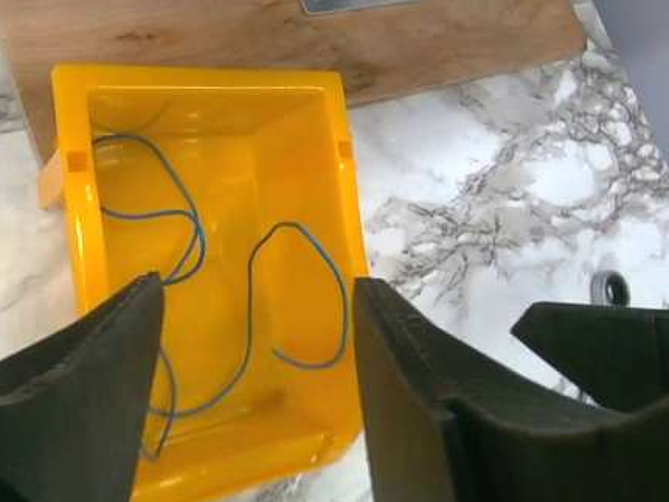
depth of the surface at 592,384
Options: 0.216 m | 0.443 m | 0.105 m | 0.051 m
0.216 m

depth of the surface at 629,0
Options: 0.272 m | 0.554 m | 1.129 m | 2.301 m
0.554 m

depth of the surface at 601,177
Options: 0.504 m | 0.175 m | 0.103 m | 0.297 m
0.504 m

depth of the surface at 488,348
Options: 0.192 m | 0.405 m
0.405 m

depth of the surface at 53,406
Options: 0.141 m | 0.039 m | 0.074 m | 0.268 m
0.074 m

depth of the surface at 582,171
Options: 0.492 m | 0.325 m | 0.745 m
0.492 m

